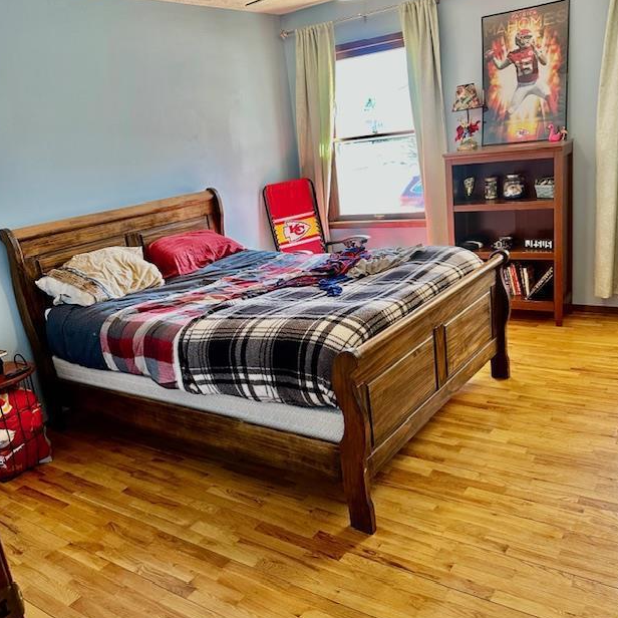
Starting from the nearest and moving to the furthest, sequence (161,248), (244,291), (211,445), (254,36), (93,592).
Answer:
(93,592) → (211,445) → (244,291) → (161,248) → (254,36)

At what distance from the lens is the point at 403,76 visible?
15.5ft

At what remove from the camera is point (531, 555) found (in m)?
2.04

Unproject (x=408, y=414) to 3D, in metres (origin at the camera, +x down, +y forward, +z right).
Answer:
(0.44, 2.52, 0.41)

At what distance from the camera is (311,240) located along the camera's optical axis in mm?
5052

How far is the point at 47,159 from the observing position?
3462mm

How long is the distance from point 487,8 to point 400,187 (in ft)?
4.65

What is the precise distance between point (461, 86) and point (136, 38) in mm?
2196

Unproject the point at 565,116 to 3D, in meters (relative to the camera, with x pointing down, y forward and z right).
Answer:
(-1.27, 4.04, 1.69)

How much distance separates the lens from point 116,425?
10.5ft

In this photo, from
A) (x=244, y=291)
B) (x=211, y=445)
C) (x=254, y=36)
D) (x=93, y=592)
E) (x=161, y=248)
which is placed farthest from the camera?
(x=254, y=36)

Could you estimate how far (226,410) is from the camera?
8.49ft

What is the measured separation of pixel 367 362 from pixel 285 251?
288 cm

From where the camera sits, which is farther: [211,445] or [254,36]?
[254,36]

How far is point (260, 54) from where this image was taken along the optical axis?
4.86 meters

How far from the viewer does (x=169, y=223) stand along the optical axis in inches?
161

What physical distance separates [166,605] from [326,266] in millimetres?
1892

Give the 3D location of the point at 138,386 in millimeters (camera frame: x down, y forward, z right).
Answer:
(369, 2912, -807)

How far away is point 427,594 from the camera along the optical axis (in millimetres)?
1925

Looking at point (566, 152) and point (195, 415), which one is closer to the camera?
point (195, 415)

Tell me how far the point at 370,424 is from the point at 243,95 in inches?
131

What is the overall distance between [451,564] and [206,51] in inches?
149
